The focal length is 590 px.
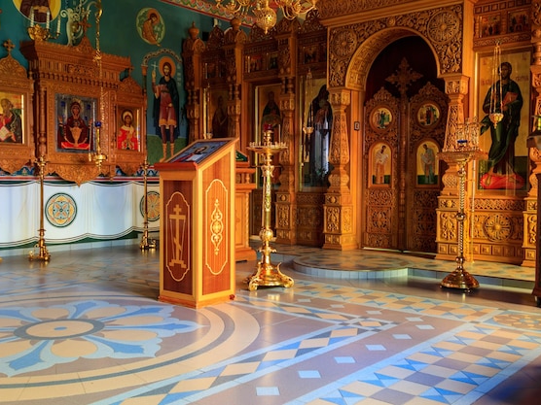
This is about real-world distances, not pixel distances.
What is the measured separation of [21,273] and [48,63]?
3.70 meters

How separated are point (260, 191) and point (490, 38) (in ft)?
15.6

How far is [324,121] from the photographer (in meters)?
9.91

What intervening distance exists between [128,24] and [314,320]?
7.79m

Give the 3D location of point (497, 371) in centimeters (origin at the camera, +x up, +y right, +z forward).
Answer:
(-105, 142, 368)

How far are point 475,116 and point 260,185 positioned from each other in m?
4.18

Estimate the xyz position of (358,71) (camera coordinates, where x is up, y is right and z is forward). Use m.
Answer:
(2.08, 1.39, 9.36)

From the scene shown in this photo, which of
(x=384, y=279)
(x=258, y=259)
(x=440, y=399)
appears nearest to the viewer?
(x=440, y=399)

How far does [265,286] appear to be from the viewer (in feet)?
21.2

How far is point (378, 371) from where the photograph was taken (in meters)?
3.67

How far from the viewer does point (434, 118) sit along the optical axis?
29.1 ft

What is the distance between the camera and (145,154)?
36.4 feet

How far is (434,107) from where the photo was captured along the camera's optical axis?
8.86 metres

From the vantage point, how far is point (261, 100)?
1077 cm

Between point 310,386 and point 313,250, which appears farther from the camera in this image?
point 313,250

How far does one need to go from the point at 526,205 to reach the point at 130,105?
691cm

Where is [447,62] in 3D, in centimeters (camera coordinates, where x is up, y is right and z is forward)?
(192, 242, 810)

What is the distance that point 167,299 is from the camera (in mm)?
5657

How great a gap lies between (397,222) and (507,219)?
1.80 m

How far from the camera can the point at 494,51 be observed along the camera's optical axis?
26.2 feet

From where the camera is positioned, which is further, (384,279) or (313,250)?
(313,250)

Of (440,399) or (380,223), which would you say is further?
(380,223)

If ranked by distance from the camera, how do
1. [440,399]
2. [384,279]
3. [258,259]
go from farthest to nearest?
1. [258,259]
2. [384,279]
3. [440,399]
